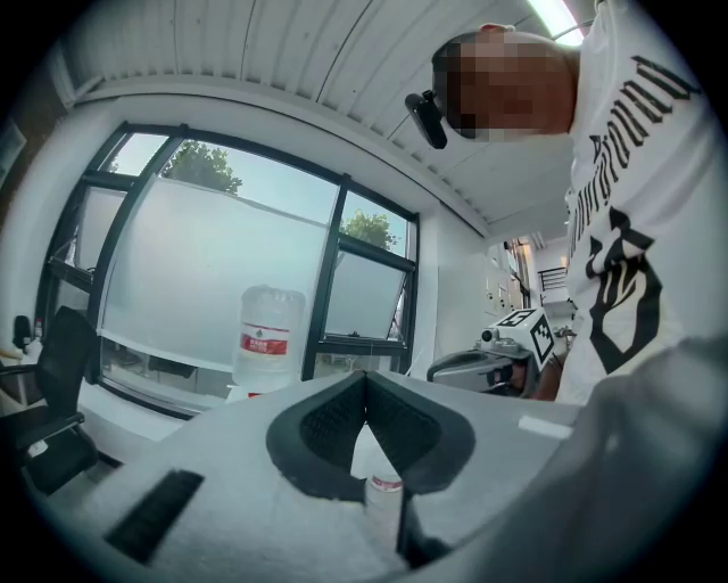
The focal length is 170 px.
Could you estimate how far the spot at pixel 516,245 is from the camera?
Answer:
4.23 m.
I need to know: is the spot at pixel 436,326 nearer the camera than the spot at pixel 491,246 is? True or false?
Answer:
True.
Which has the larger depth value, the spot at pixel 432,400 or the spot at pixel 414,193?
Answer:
The spot at pixel 414,193.
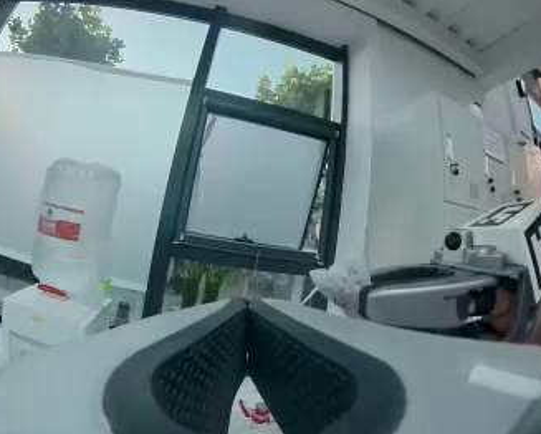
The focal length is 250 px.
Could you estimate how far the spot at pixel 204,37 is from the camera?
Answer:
1.33 m.
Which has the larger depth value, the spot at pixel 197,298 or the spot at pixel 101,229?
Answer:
The spot at pixel 197,298.
